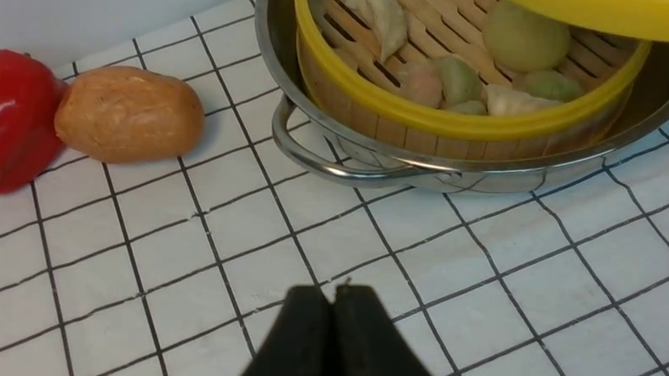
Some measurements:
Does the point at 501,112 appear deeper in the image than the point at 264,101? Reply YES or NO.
NO
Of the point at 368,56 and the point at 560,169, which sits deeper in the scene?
That would be the point at 368,56.
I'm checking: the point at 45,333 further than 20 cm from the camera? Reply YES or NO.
YES
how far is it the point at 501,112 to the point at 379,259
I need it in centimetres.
About 10.9 cm, straight-line.
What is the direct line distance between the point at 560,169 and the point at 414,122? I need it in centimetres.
The distance is about 8.0 cm.
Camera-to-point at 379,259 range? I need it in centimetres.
About 44.8 cm.
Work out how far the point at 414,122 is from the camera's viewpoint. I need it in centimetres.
That's 41.6 cm.
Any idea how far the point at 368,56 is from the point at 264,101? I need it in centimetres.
It comes to 8.9 cm.
